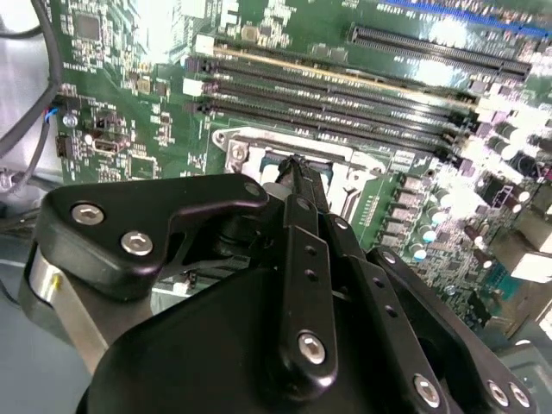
**Question:** Is point (252, 237) farther from the camera than point (92, 44), or is it the other way around?
**Answer:** point (92, 44)

**Question:** What's the depth of point (344, 246) in this frame, in centimeters? Round it.
**Answer:** 11

**Question:** How much is the distance from point (252, 237) to point (487, 251), in centimeters? Round it.
**Answer:** 19

**Question:** What's the distance from my viewpoint to point (234, 136), in centimeters? Round it.
**Answer:** 20

